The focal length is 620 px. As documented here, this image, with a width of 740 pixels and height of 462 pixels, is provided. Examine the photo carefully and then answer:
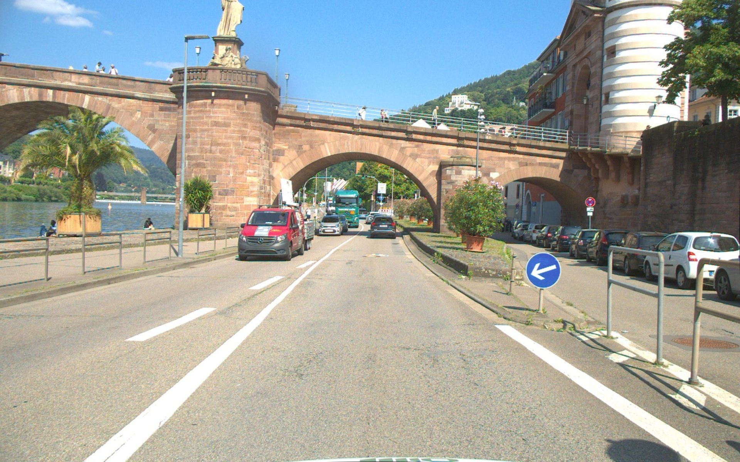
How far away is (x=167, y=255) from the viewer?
21820 millimetres

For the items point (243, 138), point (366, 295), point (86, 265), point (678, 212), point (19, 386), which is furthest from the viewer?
point (243, 138)

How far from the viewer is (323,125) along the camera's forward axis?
42.9m

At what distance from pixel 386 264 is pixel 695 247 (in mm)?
9550

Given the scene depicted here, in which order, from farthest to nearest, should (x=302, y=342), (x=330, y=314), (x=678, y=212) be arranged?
(x=678, y=212)
(x=330, y=314)
(x=302, y=342)

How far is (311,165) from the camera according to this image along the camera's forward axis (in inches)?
1751

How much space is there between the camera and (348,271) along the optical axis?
18.6 meters

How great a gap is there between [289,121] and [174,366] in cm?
3745

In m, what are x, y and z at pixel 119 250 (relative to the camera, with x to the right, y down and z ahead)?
(-9.58, 0.81, 23.26)

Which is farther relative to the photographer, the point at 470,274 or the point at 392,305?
the point at 470,274

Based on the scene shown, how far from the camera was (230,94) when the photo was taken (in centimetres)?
3784

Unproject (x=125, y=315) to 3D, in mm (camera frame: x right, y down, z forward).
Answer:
(-4153, 1385, 10308)

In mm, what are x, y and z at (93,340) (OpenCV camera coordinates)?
(-3677, 1412, 8095)

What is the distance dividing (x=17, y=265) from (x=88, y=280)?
3.81m

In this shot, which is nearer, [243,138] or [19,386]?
[19,386]

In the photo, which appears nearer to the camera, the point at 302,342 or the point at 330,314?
the point at 302,342

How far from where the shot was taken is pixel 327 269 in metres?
19.0

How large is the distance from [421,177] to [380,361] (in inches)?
1432

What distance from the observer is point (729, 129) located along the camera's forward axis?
2103 cm

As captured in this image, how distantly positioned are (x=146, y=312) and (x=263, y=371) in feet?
16.2

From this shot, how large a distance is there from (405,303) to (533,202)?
52.8m

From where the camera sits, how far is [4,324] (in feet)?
30.7

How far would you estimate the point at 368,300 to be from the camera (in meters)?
12.3
